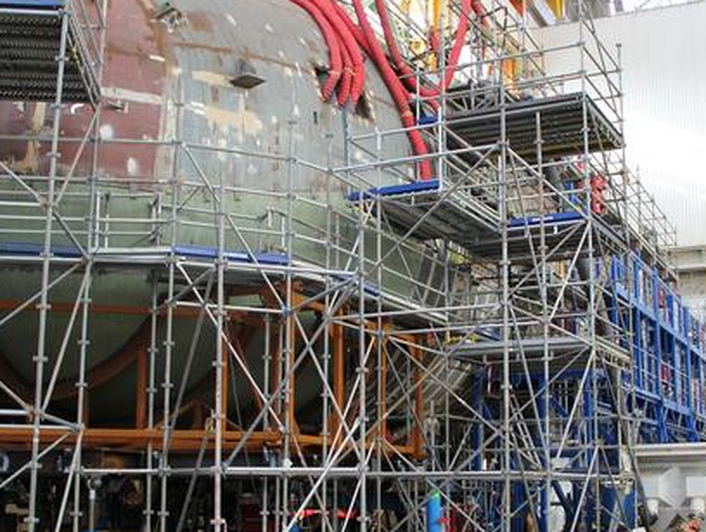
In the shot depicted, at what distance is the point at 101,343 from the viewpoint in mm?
14362

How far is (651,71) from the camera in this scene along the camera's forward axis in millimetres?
43964

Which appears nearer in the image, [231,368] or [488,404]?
[231,368]

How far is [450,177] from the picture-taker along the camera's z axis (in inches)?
721

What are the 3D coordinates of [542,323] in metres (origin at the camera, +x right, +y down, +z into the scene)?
(2.65, 0.80, 14.83)

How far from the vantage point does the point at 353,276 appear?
12996mm

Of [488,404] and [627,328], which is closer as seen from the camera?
[488,404]

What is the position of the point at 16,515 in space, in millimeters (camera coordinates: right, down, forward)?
(-5844, 4327, 18281)

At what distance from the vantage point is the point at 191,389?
14.9 m

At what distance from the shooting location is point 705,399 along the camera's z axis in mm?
31832

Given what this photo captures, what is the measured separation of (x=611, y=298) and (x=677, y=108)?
2431cm

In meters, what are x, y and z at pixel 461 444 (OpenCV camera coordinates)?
(1.76, 2.90, 17.16)

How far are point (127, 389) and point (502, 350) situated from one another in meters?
5.35

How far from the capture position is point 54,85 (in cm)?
1243

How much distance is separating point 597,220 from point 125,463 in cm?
825

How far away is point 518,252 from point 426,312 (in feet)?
13.1

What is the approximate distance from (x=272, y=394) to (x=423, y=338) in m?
4.02

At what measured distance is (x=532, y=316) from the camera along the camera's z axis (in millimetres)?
16358

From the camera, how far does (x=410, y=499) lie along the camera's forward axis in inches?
642

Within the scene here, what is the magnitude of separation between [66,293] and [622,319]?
506 inches

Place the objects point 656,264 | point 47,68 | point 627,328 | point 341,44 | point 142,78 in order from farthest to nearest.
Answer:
point 656,264 → point 627,328 → point 341,44 → point 142,78 → point 47,68

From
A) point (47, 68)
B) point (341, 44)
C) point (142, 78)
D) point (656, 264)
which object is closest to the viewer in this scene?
point (47, 68)

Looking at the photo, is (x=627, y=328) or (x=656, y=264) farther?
(x=656, y=264)
